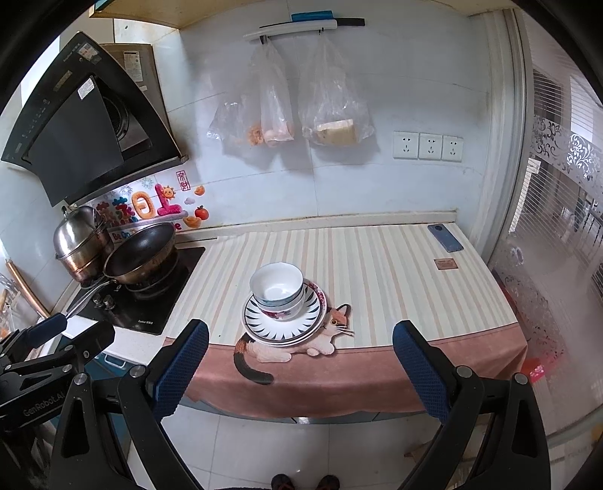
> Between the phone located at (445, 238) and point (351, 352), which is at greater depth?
The phone located at (445, 238).
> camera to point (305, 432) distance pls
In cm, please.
82.1 cm.
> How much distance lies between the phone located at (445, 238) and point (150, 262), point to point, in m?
0.902 m.
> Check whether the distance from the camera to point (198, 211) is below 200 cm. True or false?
True.
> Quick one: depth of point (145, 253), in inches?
27.4 in.
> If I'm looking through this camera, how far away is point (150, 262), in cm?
54.8 cm.
